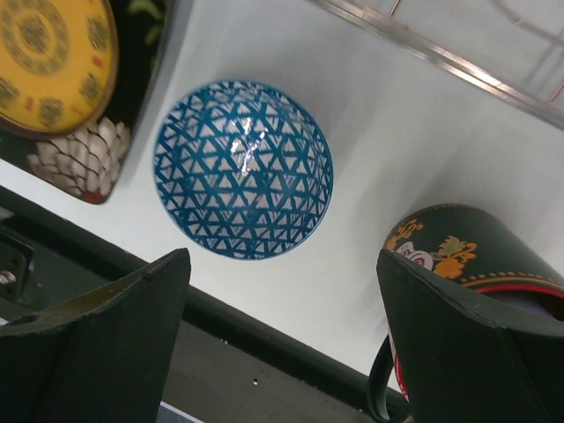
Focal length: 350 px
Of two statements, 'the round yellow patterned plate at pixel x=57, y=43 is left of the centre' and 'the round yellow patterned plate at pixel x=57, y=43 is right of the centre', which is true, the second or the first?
the first

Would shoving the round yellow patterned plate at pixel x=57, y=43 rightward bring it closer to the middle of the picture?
yes

